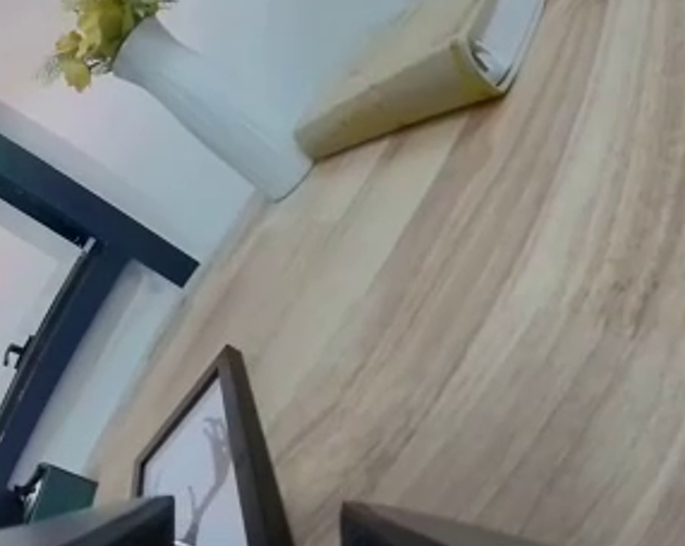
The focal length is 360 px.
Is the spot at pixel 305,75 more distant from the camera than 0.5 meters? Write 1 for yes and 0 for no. 1
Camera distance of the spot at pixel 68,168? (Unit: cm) Roughly 68.2 centimeters
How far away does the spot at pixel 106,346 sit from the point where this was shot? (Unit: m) Roughly 0.754 meters
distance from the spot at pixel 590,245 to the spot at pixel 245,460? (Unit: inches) Roughly 7.0 inches
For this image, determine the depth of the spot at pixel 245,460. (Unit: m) Roughly 0.164 meters
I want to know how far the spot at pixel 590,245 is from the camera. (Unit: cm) Roughly 12.3 centimeters
